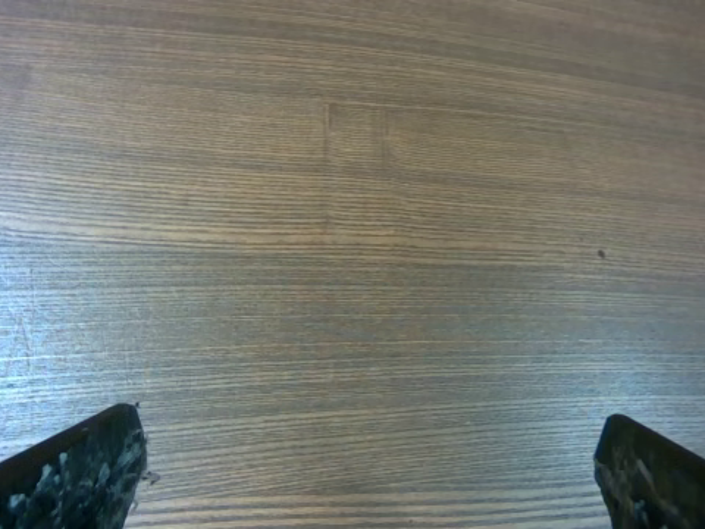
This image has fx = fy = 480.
> The surface at (331, 97) is how far from the camera (inches)? Tell me briefly.
Roughly 11.8 inches.
> So is the surface at (251, 469) further from the camera than 5.3 inches, would you say? True or false?
true
> Tell me the distance from the viewpoint to the surface at (401, 34). (Unit: inches) Tell me briefly.
Approximately 12.9 inches.
